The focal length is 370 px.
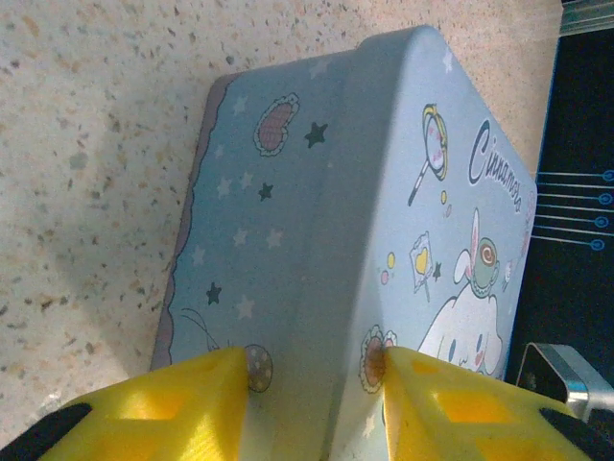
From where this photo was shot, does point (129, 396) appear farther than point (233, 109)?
No

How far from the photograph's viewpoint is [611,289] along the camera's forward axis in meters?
0.575

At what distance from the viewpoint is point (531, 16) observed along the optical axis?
432 millimetres

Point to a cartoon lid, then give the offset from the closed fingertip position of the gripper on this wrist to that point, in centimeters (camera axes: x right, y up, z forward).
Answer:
[451,241], offset (4.1, 3.1, 1.7)

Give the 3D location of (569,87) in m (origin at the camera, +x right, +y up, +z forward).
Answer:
(0.441, 0.238, 0.620)

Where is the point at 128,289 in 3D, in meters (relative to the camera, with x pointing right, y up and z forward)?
(-0.056, -0.019, 0.116)

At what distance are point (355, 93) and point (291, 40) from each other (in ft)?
0.282

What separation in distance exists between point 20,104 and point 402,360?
0.354ft

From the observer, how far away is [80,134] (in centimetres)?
10.0

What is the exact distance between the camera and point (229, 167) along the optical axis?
109 mm

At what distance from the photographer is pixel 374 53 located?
0.082m

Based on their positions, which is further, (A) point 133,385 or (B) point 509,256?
(B) point 509,256

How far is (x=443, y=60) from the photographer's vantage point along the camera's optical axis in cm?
8.9

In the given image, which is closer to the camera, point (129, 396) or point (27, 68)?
point (129, 396)

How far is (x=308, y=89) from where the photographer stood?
9.4 cm

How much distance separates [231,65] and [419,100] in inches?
3.09

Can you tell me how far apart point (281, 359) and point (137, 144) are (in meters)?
0.077

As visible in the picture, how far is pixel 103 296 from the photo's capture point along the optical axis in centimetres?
11.0
